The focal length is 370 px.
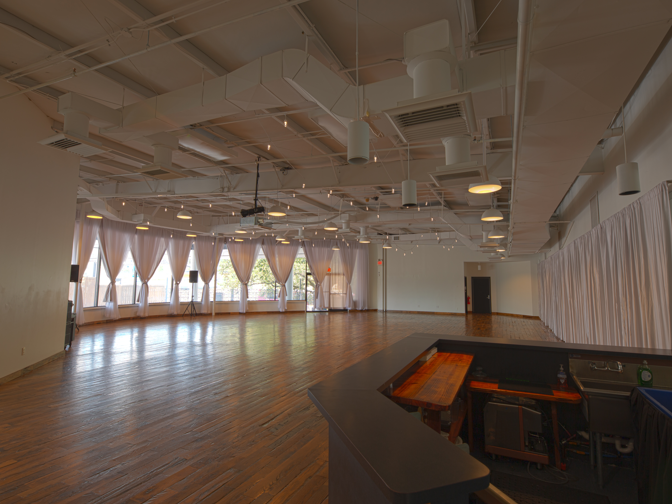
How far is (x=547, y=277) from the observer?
12.8m

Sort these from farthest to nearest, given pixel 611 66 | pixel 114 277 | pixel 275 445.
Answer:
1. pixel 114 277
2. pixel 275 445
3. pixel 611 66

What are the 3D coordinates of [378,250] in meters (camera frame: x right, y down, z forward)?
(2.35, -0.08, 20.24)

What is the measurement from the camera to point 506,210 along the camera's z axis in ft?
38.6

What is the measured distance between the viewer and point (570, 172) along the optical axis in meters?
4.85

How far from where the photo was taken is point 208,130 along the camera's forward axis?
21.7 ft

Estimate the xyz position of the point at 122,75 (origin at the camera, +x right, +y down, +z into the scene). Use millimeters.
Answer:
(-2882, -2394, 5077)

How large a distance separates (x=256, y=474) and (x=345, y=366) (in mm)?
4051

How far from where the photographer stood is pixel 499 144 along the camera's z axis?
23.2ft

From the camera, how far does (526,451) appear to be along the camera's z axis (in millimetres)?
3376

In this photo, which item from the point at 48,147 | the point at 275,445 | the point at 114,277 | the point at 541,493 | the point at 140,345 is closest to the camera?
the point at 541,493

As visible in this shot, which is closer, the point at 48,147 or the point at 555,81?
the point at 555,81

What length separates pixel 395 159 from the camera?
311 inches

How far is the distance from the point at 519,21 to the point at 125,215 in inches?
498

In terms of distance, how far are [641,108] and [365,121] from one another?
11.7 ft

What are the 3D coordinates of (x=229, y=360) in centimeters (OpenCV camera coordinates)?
(-214, 220, 757)

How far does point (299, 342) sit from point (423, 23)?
7960 millimetres

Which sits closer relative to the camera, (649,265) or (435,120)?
(435,120)

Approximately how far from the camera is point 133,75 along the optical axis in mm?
5077

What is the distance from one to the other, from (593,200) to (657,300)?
12.8ft

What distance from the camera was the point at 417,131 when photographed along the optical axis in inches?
115

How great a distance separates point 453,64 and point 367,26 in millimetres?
1389

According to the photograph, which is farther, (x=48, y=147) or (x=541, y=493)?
(x=48, y=147)
